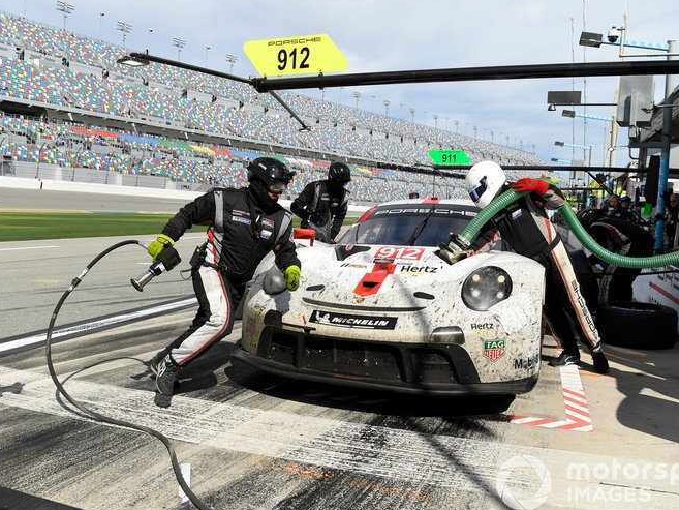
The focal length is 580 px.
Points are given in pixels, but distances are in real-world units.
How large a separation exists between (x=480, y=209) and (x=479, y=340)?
185 centimetres

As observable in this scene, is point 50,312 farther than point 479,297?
Yes

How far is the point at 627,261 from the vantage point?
428 centimetres

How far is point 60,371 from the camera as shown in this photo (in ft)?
12.8

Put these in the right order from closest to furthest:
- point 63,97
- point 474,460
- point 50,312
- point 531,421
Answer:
point 474,460 → point 531,421 → point 50,312 → point 63,97

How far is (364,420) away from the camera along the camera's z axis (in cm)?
324

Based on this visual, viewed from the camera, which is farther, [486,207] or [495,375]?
[486,207]

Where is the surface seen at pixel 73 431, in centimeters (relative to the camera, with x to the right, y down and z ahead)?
(-134, 89, 292)

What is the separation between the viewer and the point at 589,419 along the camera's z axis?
3366 mm

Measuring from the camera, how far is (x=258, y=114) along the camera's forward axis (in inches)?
2197

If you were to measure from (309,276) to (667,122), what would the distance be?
22.2ft

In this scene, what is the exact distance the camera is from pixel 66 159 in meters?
34.5

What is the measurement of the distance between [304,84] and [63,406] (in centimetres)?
331

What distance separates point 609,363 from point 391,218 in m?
2.13

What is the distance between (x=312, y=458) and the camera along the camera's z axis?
8.84 feet

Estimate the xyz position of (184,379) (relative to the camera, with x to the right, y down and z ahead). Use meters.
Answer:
(-1.05, 0.84, 3.92)

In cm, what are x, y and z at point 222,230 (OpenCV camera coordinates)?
(-73, -16, 360)

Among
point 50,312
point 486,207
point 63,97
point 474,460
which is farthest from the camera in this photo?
point 63,97

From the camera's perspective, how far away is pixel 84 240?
1341 centimetres

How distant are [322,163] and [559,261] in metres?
52.7

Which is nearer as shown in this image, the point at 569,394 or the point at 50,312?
the point at 569,394

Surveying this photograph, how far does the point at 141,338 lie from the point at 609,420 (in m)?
3.62

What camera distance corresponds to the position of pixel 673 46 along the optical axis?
11657mm
